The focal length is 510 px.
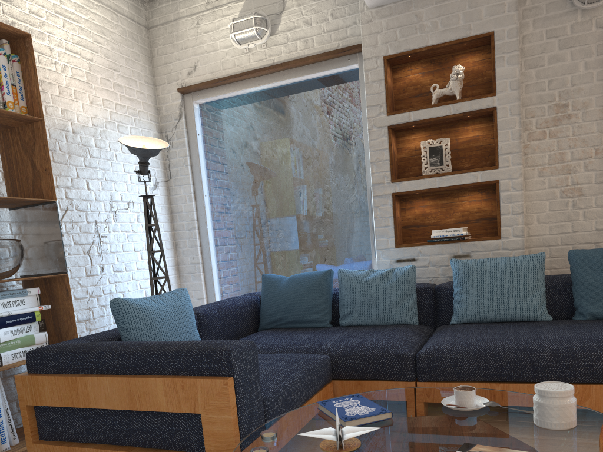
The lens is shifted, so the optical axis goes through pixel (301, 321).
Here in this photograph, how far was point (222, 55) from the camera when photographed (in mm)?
3984

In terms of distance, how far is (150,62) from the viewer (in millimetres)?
4206

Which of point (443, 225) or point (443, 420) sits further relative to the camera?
point (443, 225)

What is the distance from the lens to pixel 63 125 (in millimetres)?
3371

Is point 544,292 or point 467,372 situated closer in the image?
point 467,372

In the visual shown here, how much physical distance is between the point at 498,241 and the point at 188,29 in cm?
290

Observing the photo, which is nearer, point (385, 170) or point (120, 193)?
point (385, 170)

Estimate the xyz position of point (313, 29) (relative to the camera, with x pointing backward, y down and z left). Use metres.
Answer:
(-3.69, -2.10, -0.09)

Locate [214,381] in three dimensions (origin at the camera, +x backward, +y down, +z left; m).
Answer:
(-1.77, 0.21, 0.30)

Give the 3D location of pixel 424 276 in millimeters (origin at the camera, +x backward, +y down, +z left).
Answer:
(-3514, -306, -844)

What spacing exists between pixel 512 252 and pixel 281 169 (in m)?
1.86

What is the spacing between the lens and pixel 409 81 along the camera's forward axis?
3504 millimetres

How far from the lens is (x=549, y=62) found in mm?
3180

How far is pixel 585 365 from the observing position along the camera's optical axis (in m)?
2.25

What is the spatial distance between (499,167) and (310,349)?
169 cm

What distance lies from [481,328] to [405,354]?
0.55 metres

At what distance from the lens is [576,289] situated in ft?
9.27

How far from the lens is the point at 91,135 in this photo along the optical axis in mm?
3596

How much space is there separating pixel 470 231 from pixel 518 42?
1.15m

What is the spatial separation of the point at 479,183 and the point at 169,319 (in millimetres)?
2135

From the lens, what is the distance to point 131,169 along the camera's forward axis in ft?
13.0

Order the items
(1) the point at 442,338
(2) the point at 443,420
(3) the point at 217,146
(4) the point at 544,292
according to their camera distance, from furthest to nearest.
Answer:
(3) the point at 217,146, (4) the point at 544,292, (1) the point at 442,338, (2) the point at 443,420

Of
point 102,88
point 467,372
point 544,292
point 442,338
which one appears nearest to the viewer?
point 467,372
